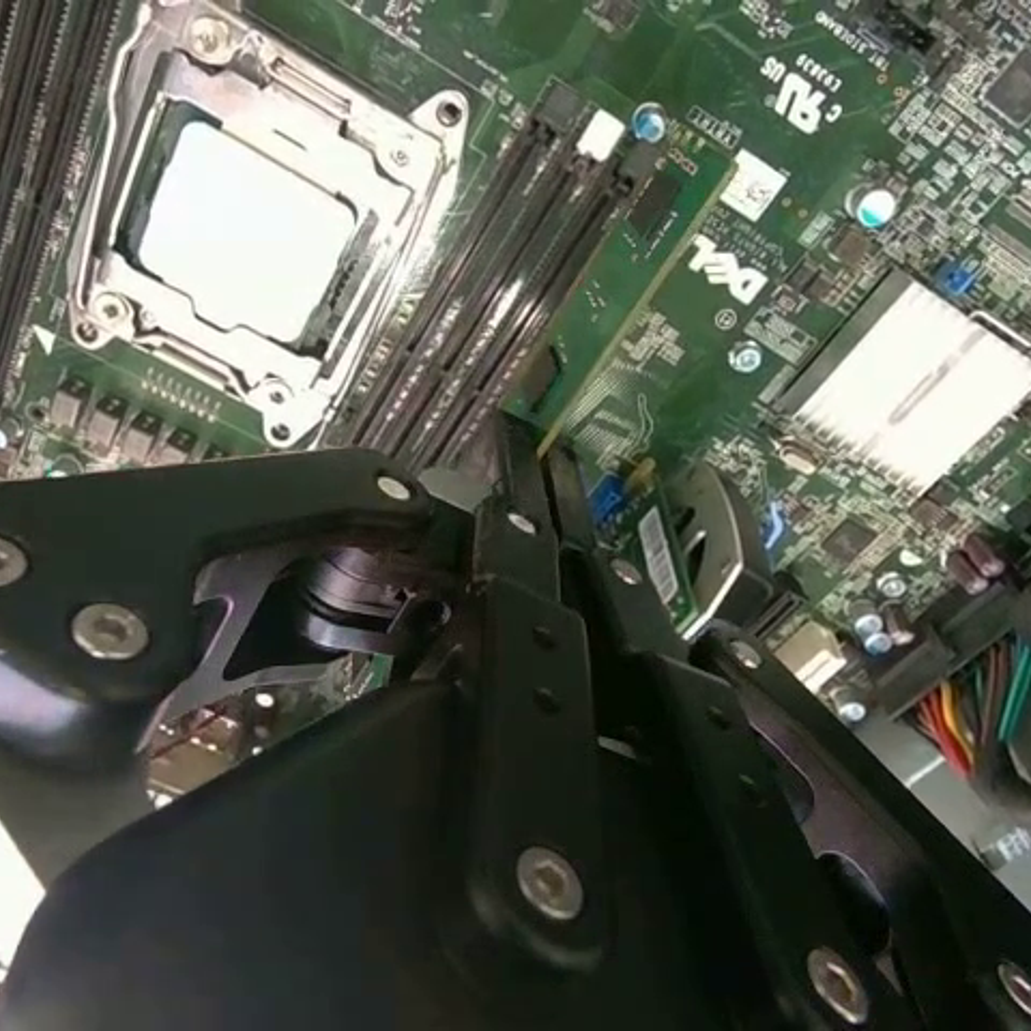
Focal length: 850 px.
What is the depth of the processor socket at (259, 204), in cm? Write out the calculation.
Real size ≈ 8.2 cm
Opposite edges: (199, 377), (310, 61)
Size in pixels = √((310 - 199)² + (377 - 61)²) = 335 px
Distance from the camera = focal length × real size / size in pixels = 850 × 8.2 / 335 = 20.8 cm
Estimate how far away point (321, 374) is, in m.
0.222
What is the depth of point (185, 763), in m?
0.275
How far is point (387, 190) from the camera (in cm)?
19.4
